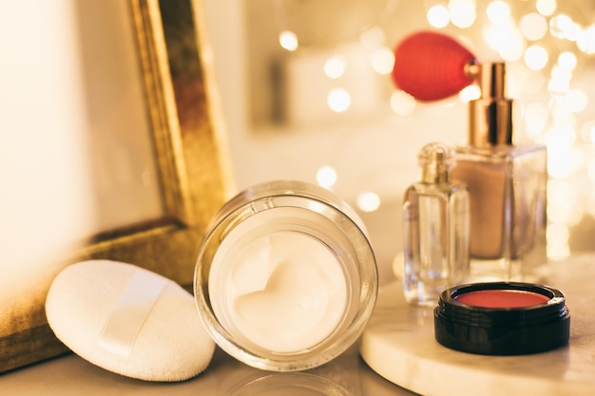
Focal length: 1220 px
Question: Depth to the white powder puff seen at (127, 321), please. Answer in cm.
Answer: Around 44.4 centimeters.

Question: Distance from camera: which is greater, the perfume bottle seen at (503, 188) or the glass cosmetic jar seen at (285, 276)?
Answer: Farther: the perfume bottle

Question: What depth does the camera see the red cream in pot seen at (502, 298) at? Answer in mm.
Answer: The red cream in pot seen at (502, 298) sits about 451 millimeters away.

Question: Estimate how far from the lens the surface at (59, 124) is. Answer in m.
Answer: 0.495 meters from the camera.

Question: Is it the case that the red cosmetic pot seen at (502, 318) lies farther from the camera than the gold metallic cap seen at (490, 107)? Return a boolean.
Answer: False

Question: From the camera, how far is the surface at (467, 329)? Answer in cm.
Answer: That's 43.1 centimeters.

